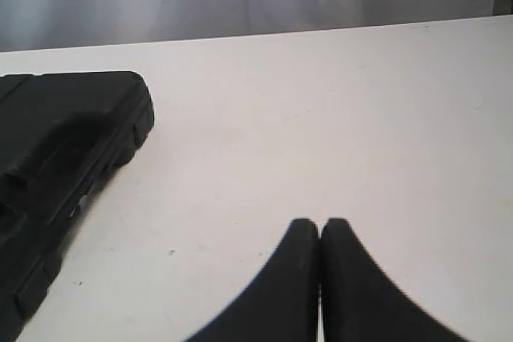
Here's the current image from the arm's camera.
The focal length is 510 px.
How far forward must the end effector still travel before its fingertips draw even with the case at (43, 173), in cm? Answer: 25.1 cm.
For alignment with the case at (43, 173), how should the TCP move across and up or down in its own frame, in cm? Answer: Left by 19.6 cm and down by 8.1 cm.
